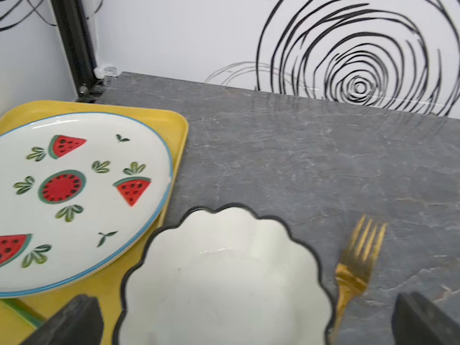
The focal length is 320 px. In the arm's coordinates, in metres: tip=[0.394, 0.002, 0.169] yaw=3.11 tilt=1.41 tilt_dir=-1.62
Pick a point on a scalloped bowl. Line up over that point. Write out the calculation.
Scalloped bowl: pixel (225, 325)
Spot straight below the gripper: below the image
Gap right in the image ≈ 0.001 m
Gap up in the image ≈ 0.057 m
Image right, in the arm's axes = (cos(yaw), sin(yaw)) = (cos(3.11), sin(3.11)) = (-1.000, 0.032)
Image up, in the arm's axes = (-sin(yaw), cos(yaw)) = (-0.032, -1.000)
Move = gap right × image right + gap up × image up = 0.001 × (-1.000, 0.032) + 0.057 × (-0.032, -1.000) = (-0.003, -0.057) m
Target = tip + move = (0.394, 0.002) + (-0.003, -0.057) = (0.391, -0.055) m
Length of the move = √((-0.003)² + (-0.057)²) = 0.057 m
Lined up already (within 0.02 m)? 0.057 ≥ 0.02, so no
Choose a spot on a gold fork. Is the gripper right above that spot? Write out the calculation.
Gold fork: pixel (362, 250)
Spot straight below the gripper: below the image
Gap right in the image ≈ 0.124 m
Gap up in the image ≈ 0.123 m
Image right, in the arm's axes = (cos(yaw), sin(yaw)) = (cos(3.11), sin(3.11)) = (-1.000, 0.032)
Image up, in the arm's axes = (-sin(yaw), cos(yaw)) = (-0.032, -1.000)
Move = gap right × image right + gap up × image up = 0.124 × (-1.000, 0.032) + 0.123 × (-0.032, -1.000) = (-0.128, -0.119) m
Target = tip + move = (0.394, 0.002) + (-0.128, -0.119) = (0.266, -0.117) m
Length of the move = √((-0.128)² + (-0.119)²) = 0.175 m
Lined up (within 0.02 m)? 0.175 ≥ 0.02, so no
